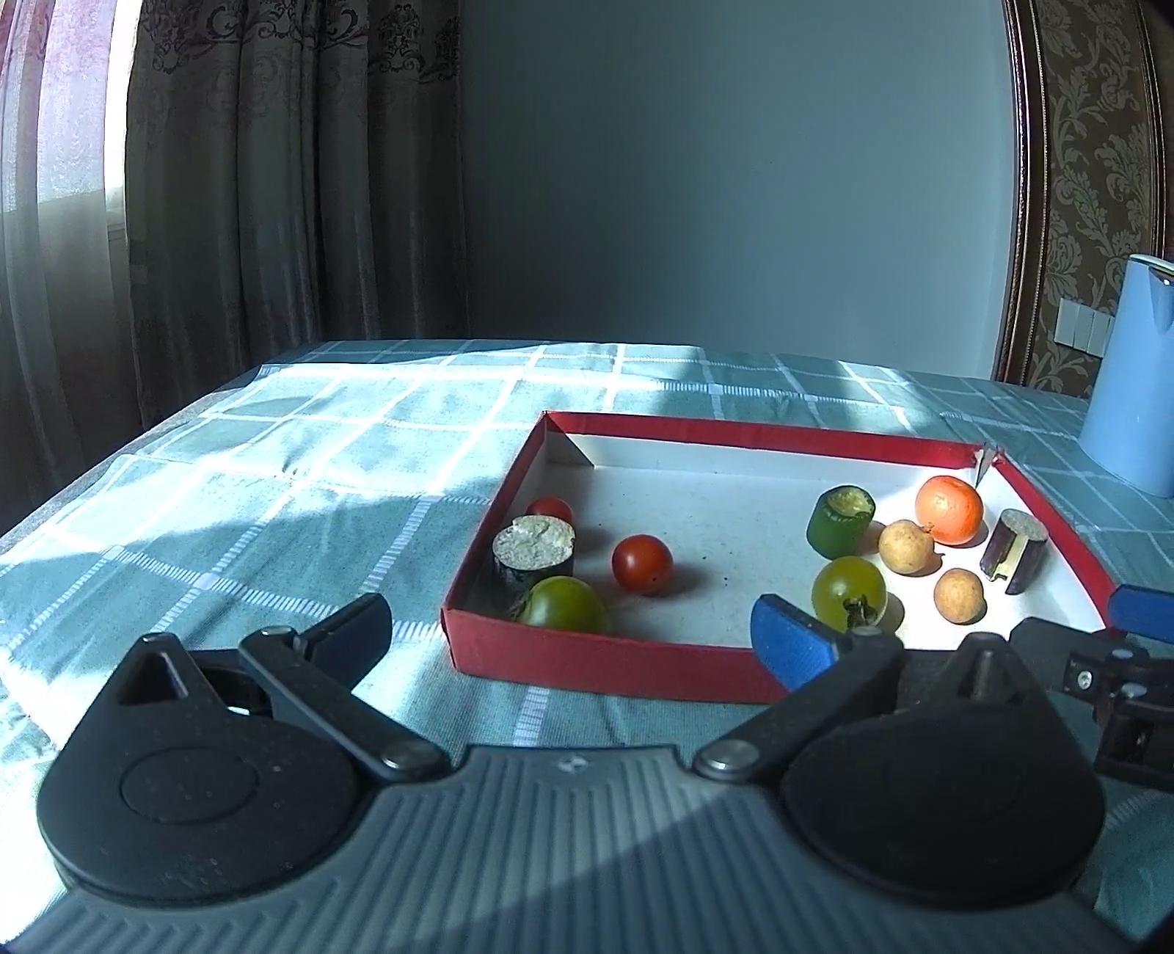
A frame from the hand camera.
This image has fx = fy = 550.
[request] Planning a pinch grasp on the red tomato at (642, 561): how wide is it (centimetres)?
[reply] 2.7cm or so.
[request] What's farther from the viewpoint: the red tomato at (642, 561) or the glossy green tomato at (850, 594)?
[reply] The farther one is the red tomato.
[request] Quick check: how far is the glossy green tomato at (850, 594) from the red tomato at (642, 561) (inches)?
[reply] They're about 3.5in apart.
